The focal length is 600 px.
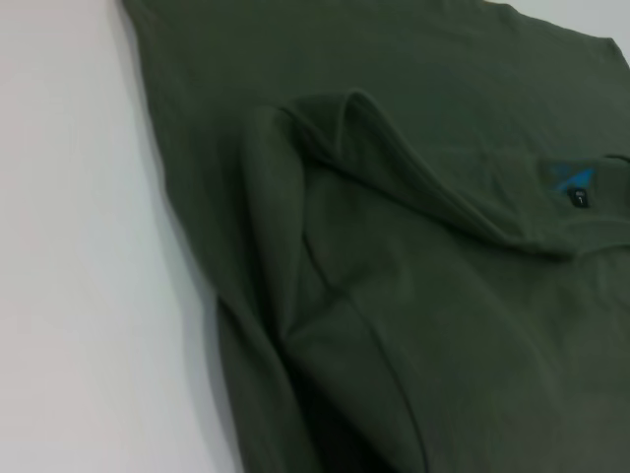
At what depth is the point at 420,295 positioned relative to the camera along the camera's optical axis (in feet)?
0.856

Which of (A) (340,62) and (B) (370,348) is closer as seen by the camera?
(B) (370,348)

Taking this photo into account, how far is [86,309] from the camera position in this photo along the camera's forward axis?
0.193m

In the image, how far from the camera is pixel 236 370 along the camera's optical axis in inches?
7.90

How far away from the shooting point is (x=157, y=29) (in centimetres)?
28.7

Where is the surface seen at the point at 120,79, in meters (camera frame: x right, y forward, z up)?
(-0.081, 0.261, 0.069)

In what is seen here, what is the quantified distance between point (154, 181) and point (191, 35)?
0.097 meters

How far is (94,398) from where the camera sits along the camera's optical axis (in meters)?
0.178

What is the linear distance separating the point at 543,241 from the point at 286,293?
173mm

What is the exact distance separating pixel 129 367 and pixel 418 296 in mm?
127

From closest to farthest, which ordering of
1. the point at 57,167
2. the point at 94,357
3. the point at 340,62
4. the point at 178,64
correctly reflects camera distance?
1. the point at 94,357
2. the point at 57,167
3. the point at 178,64
4. the point at 340,62

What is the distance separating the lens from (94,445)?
0.171 meters

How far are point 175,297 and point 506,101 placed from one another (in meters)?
0.298

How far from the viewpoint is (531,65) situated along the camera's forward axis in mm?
470

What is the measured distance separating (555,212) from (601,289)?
5.3cm

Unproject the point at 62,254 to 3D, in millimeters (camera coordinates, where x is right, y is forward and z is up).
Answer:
(-81, 200, -5)

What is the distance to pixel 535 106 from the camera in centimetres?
43.1

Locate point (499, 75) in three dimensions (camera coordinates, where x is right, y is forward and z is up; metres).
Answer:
(0.137, 0.435, 0.118)

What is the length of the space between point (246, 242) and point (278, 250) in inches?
0.50

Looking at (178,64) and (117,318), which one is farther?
(178,64)

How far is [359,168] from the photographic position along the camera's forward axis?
0.280 meters

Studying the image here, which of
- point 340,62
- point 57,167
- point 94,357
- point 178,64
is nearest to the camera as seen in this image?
point 94,357

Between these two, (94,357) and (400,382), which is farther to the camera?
(400,382)
